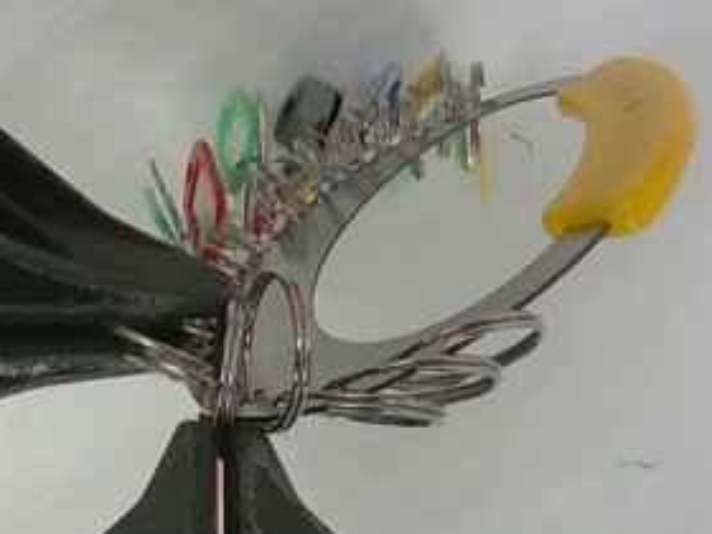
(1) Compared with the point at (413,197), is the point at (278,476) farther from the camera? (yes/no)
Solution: No.
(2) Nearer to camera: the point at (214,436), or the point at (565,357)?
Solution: point at (214,436)
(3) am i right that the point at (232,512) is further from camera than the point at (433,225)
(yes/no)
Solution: No.
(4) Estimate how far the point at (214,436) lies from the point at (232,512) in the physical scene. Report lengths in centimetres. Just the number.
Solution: 3.0
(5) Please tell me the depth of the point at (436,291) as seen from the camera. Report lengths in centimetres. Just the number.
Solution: 35.0
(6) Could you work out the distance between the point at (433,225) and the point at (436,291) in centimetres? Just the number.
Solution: 2.4
